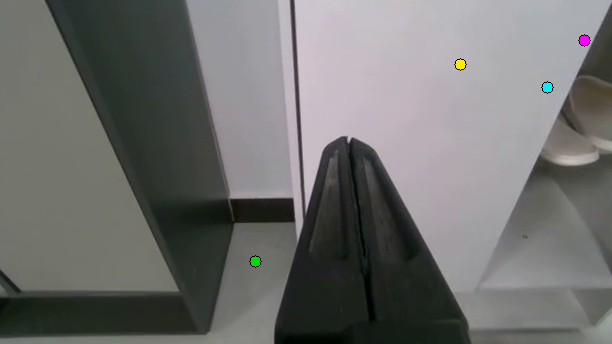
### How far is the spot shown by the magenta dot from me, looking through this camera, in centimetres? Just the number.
26.5

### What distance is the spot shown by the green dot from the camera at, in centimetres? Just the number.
71.9

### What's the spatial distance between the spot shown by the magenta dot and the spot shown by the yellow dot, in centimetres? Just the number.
9.2

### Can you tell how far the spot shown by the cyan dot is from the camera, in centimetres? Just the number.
29.2

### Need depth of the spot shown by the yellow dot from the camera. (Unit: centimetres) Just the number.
28.0

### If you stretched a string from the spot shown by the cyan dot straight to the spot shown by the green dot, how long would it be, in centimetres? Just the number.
57.4

